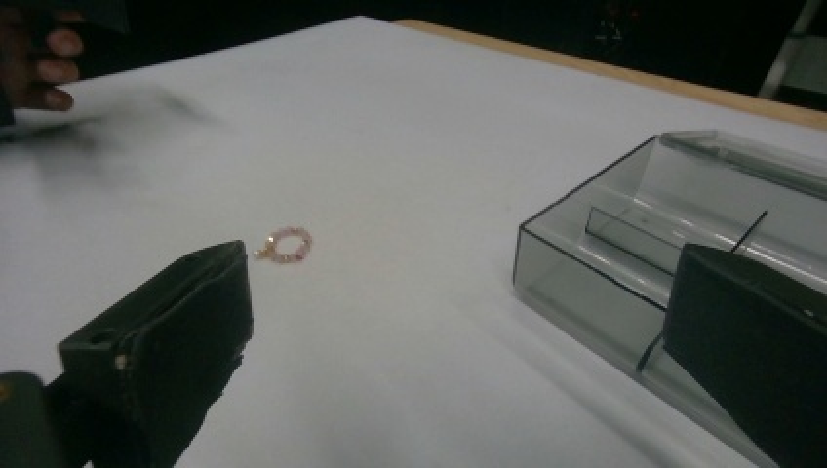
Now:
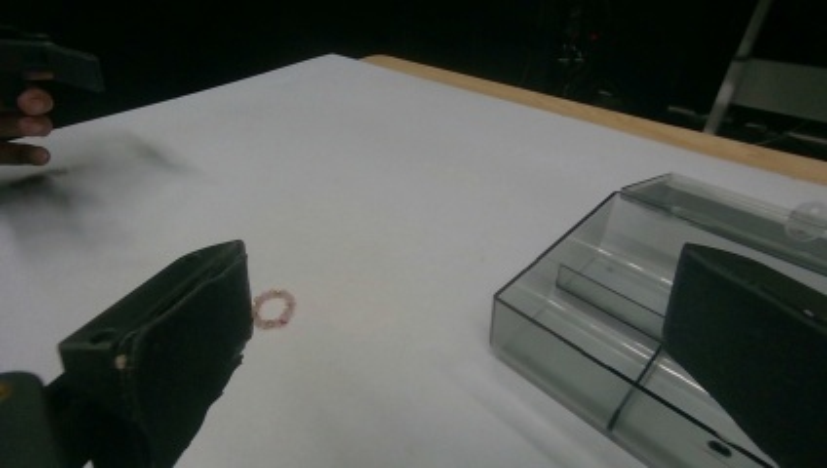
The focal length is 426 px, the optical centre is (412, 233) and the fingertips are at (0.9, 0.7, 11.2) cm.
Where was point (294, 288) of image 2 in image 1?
[311, 227]
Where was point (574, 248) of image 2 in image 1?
[608, 192]
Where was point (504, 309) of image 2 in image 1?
[531, 240]
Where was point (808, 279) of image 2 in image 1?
out of view
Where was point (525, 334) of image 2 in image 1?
[554, 274]
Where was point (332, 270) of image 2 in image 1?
[351, 211]
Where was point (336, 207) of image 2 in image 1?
[358, 155]
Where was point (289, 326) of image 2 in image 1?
[305, 262]
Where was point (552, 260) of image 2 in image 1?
[583, 202]
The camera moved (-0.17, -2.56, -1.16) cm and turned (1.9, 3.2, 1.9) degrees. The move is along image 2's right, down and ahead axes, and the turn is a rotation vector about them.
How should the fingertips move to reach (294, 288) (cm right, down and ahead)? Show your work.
Match in image 1: (311, 227)
Lens distortion: small
Without the rotation = (311, 227) rotated by (-1.9, -3.2, -1.9) degrees = (286, 245)
Disparity in y = 245 - 288 = -43 px
Pixels from centre = 245 - 233 = 12 px
Depth = (focal length × move down - pixels from centre × move ahead) / disparity = (426 × (-2.56) - 12 × (-1.16)) / (-43) = (-1090.56 - (-13.92)) / (-43) = -1076.64 / (-43) = 25.0 cm
Right of the camera = (x - centre x) × depth / focal length = (294 - 412) × 25.0 / 426 = -6.9 cm
Down from the camera = (y - centre y) × depth / focal length = (288 - 233) × 25.0 / 426 = 3.2 cm
From the fingertips = (right, down, depth) - fingertips = (-6.9, 3.2, 25.0) - (0.9, 0.7, 11.2) = (-7.8, 2.5, 13.8) cm
Between the fingers? no
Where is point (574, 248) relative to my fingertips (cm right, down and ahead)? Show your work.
Match in image 1: (608, 192)
Lens distortion: small
Without the rotation = (608, 192) rotated by (-1.9, -3.2, -1.9) degrees = (578, 201)
Disparity in y = 201 - 248 = -47 px
Pixels from centre = 201 - 233 = -32 px
Depth = (focal length × move down - pixels from centre × move ahead) / disparity = (426 × (-2.56) - (-32) × (-1.16)) / (-47) = (-1090.56 - 37.12) / (-47) = -1127.68 / (-47) = 24.0 cm
Right of the camera = (x - centre x) × depth / focal length = (574 - 412) × 24.0 / 426 = 9.1 cm
Down from the camera = (y - centre y) × depth / focal length = (248 - 233) × 24.0 / 426 = 0.8 cm
From the fingertips = (right, down, depth) - fingertips = (9.1, 0.8, 24.0) - (0.9, 0.7, 11.2) = (8.2, 0.1, 12.8) cm
Between the fingers? no
